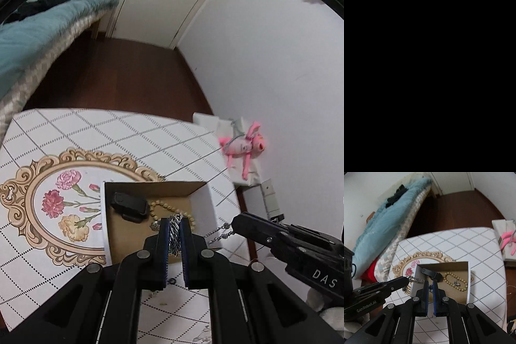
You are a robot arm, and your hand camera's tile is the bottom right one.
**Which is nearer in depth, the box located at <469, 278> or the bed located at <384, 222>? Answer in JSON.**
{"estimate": "box"}

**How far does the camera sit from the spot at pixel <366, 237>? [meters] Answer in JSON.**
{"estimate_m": 0.463}

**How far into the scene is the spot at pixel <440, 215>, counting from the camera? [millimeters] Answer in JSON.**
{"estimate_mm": 1216}

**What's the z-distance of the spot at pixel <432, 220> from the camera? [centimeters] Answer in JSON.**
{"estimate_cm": 122.1}

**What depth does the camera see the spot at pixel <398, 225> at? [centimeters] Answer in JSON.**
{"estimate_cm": 58.8}

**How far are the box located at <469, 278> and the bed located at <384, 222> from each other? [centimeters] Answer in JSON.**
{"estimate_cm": 63.1}

